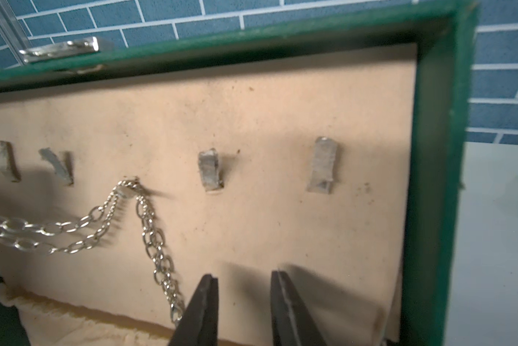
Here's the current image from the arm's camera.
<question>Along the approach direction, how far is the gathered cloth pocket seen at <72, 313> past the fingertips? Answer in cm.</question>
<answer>2.4 cm</answer>
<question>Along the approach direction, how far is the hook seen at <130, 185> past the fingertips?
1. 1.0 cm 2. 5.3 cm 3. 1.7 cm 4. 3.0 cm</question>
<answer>4</answer>
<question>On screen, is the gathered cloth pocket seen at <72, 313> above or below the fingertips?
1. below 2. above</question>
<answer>1</answer>
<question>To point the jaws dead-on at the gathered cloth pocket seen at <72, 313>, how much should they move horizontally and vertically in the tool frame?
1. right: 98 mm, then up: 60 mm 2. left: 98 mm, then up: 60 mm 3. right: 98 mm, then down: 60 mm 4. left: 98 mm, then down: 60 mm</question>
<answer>4</answer>
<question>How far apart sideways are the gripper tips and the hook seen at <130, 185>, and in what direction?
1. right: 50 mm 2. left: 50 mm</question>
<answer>2</answer>
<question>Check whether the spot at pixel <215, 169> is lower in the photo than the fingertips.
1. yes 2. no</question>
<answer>2</answer>
